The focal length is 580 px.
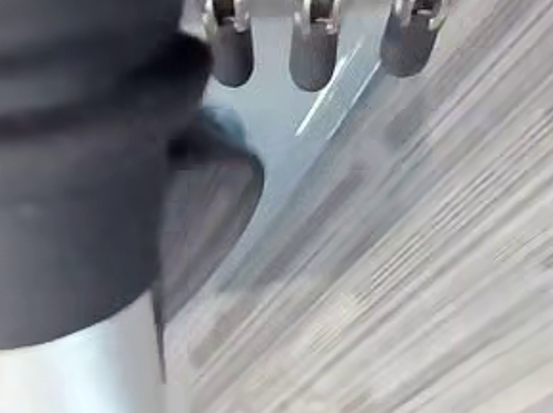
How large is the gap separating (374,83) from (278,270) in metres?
0.327

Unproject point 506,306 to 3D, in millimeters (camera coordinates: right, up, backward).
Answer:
(274, -119, -687)

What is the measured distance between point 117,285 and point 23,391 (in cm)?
1.5

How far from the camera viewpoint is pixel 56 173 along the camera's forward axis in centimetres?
5.4

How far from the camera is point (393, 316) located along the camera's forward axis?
2.558ft

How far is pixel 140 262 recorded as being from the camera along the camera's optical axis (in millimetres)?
67

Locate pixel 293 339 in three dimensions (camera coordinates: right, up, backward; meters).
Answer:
(0.029, -0.201, -0.897)

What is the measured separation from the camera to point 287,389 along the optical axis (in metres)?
0.944

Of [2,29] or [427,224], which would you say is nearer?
[2,29]

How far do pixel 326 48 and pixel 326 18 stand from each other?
1.5 cm

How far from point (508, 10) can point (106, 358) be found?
598 mm

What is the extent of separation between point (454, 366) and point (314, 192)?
0.289 metres

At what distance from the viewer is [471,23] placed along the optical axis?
0.587 m

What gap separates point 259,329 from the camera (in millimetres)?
928

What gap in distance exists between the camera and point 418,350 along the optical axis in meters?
0.781

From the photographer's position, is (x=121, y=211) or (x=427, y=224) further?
(x=427, y=224)

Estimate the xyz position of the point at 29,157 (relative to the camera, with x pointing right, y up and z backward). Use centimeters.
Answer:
(-2.2, 0.4, -5.2)

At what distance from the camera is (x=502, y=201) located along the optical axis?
64.2 cm

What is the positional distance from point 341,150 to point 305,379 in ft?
1.276

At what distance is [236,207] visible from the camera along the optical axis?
49.7 cm
